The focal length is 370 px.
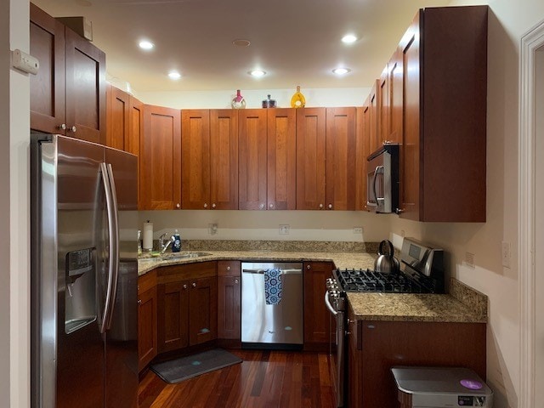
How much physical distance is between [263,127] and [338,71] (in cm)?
89

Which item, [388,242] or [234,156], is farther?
[234,156]

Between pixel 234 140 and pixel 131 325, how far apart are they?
2.16 m

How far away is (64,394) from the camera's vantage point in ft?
5.14

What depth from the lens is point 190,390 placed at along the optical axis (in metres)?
2.77

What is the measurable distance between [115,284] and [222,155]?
2.19 m

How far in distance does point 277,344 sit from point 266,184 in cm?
155

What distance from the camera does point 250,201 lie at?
12.5ft

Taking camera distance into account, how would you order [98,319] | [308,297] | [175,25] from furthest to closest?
[308,297]
[175,25]
[98,319]

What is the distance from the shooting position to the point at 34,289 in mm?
1476

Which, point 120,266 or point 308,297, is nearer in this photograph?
point 120,266

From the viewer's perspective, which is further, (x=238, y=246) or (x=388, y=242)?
(x=238, y=246)

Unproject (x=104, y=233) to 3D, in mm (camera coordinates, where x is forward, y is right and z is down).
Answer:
(1782, -798, 140)

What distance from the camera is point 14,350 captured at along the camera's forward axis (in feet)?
4.59

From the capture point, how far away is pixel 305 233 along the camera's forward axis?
4.07 meters

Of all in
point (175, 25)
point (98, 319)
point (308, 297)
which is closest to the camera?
point (98, 319)

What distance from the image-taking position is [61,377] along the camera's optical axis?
155cm

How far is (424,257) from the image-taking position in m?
2.35

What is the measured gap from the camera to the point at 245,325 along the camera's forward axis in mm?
3545

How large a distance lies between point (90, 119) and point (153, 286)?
5.09 ft

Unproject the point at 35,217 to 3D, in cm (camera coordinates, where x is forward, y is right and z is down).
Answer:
(147, -93, 5)

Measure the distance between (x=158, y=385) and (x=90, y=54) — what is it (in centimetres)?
235

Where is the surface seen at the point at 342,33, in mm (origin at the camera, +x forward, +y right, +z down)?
(2686, 505, -1227)
